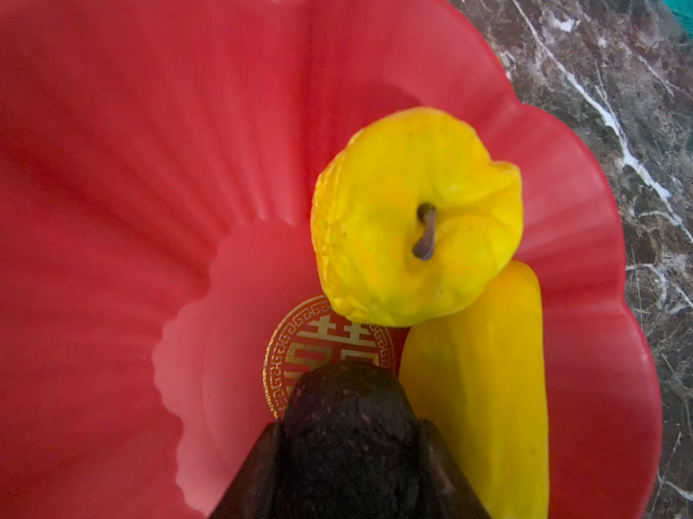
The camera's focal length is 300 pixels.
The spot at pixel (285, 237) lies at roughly 0.128 m from the camera.
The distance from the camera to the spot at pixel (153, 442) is 0.104 m.
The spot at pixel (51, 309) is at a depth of 0.083 m.
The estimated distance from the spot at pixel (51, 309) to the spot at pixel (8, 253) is 0.018 m.
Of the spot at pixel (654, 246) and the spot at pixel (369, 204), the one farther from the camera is the spot at pixel (654, 246).
